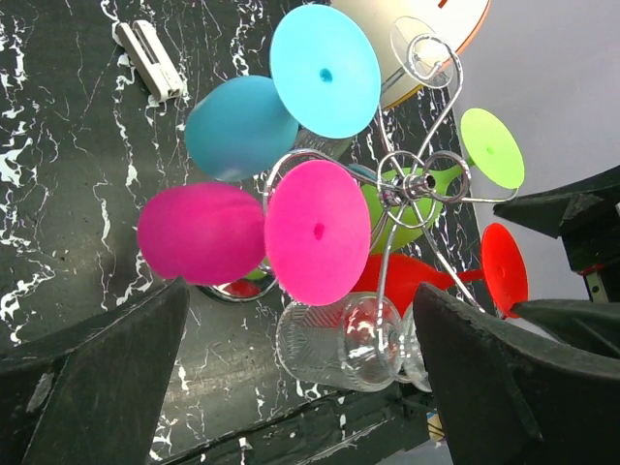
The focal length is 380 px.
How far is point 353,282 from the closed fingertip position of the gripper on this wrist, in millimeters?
68

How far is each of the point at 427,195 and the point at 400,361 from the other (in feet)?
0.367

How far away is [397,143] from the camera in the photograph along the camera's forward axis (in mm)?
757

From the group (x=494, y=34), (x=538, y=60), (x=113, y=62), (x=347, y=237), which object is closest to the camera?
(x=347, y=237)

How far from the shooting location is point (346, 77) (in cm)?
22.2

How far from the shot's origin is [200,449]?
1.521 feet

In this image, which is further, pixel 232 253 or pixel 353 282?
pixel 232 253

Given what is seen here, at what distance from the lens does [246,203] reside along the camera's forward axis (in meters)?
0.256

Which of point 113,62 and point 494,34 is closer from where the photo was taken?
point 113,62

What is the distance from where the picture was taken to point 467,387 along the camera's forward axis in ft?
0.323

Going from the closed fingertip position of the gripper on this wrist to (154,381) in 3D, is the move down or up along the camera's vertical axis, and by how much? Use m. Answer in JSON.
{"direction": "down", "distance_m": 0.026}

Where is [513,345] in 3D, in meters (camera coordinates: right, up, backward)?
(0.046, -0.024, -0.081)

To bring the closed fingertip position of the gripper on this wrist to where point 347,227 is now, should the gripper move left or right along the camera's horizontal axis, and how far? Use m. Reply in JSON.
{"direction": "right", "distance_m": 0.026}

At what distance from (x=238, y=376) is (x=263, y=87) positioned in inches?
14.92

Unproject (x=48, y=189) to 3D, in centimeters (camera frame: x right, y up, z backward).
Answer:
(-28.7, 5.2, -42.4)

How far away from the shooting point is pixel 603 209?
0.995 ft

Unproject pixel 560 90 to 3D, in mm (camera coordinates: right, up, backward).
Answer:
(508, 286, -740)

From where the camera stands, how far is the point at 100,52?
47.9 centimetres

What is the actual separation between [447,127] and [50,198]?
77.8 cm

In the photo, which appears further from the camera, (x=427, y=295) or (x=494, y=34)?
(x=494, y=34)

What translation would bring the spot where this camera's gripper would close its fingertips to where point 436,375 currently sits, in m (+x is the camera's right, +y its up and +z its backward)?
(0.044, -0.026, 0.029)

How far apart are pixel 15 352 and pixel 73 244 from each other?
40.4cm

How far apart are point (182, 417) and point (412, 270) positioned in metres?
0.327

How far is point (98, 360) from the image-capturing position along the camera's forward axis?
0.278 ft

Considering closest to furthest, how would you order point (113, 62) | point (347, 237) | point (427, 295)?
1. point (427, 295)
2. point (347, 237)
3. point (113, 62)

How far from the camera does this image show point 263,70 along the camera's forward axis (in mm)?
611
